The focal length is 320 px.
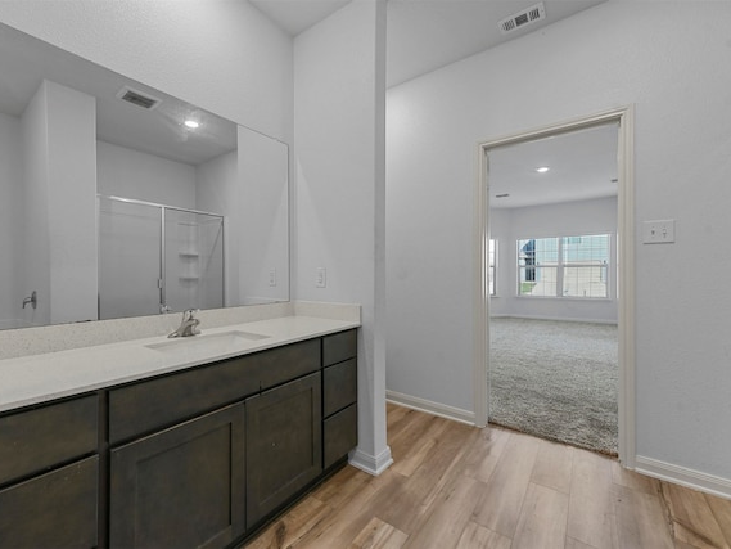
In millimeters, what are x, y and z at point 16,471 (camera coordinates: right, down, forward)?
(-850, 478, 751)

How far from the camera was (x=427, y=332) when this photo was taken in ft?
8.72

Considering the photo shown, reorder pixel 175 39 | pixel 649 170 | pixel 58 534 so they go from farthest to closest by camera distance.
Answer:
1. pixel 649 170
2. pixel 175 39
3. pixel 58 534

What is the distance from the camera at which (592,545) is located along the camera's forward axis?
54.9 inches

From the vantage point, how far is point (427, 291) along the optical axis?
2.67 meters

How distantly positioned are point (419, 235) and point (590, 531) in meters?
1.97

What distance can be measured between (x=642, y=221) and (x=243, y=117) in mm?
2399

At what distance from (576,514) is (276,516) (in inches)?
55.1

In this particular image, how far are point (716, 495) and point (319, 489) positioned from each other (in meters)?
2.01

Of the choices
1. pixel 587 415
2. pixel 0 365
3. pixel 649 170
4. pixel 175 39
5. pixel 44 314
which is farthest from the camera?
pixel 587 415

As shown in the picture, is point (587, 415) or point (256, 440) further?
point (587, 415)

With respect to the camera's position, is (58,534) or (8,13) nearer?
(58,534)

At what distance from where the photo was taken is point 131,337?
56.5 inches

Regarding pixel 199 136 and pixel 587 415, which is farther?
pixel 587 415

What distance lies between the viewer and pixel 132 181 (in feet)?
4.91

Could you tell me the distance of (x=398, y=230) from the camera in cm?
281

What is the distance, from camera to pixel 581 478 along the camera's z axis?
1.84m

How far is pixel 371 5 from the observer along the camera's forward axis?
6.08 feet

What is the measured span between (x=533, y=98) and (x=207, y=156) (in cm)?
215

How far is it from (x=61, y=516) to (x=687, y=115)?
306 centimetres

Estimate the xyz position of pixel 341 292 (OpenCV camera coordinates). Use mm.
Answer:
(-156, 111, 1990)

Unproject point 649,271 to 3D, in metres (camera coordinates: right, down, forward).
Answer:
(1.59, -0.01, 1.90)

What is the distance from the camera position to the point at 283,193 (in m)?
2.18
